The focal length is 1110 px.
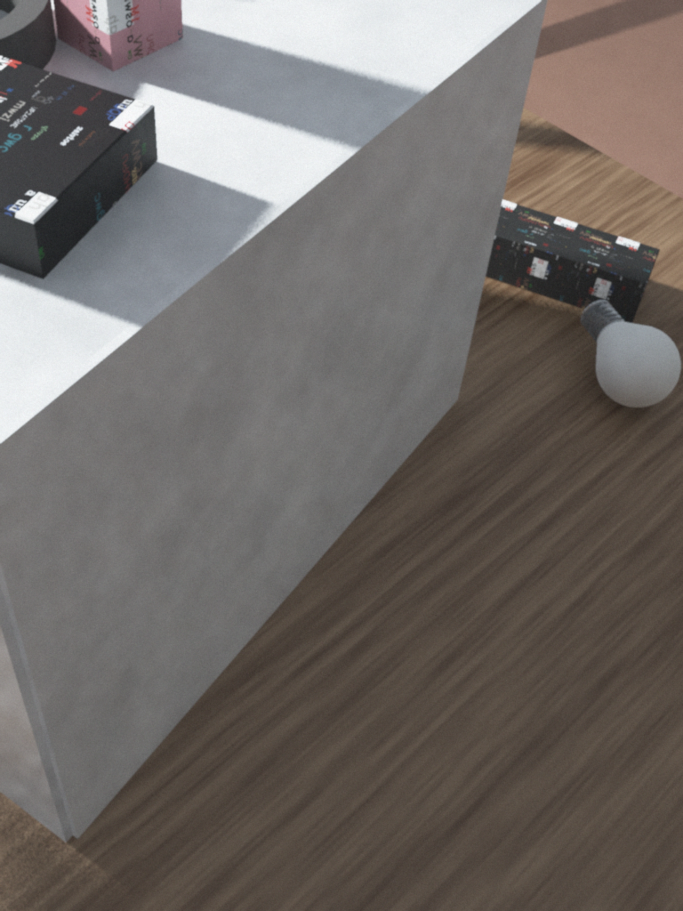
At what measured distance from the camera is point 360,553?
2.325 feet

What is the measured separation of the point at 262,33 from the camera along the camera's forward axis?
1.723 feet

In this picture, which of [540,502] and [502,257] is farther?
[502,257]

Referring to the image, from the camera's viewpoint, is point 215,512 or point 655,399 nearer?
point 215,512

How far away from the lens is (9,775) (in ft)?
1.823

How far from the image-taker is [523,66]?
0.589m

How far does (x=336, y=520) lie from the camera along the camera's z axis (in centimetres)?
69.5

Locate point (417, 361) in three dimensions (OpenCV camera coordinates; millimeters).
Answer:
(47, -57, 679)

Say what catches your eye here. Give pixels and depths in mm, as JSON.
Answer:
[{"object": "bulb", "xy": [630, 357], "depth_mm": 770}]

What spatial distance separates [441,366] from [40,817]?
0.364 metres

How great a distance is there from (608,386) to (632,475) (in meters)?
0.066

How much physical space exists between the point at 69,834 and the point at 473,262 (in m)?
0.399

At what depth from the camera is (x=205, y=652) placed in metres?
0.608

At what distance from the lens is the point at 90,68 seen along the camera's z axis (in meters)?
0.495

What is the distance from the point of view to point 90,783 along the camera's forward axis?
21.88 inches

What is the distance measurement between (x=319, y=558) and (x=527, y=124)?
53.7 cm

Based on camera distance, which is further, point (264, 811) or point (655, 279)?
point (655, 279)

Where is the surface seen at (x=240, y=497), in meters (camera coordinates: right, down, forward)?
(-0.049, 0.021, 0.543)
